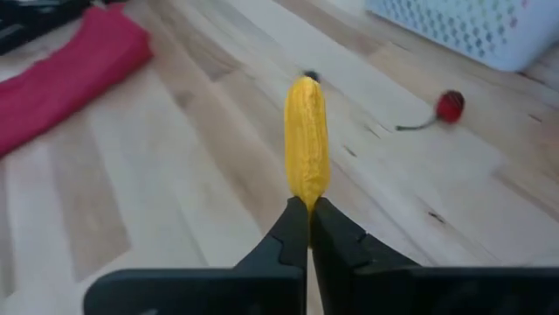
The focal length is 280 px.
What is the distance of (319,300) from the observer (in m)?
0.18

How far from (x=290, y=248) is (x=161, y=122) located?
25.4 cm

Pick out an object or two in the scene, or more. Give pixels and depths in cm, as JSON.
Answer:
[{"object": "cob", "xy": [306, 152], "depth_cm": 10.1}]

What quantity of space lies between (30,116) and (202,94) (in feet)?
0.63

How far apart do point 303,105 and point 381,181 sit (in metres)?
0.13

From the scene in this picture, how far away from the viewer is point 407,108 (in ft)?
0.79

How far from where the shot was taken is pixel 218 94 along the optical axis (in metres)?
0.29

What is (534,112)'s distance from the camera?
0.716 feet

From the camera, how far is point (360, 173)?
216 millimetres

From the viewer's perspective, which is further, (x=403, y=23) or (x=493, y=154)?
(x=403, y=23)

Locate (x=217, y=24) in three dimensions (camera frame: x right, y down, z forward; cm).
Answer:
(-8.0, -16.9, 35.5)

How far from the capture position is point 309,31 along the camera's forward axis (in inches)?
12.49

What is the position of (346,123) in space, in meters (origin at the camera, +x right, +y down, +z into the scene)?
(0.056, -0.030, 0.243)

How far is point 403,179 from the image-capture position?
0.681 ft

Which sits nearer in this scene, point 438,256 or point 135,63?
point 438,256

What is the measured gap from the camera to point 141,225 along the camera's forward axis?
0.737 feet

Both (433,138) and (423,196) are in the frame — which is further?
(433,138)

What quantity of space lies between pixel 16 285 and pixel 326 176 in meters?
0.26
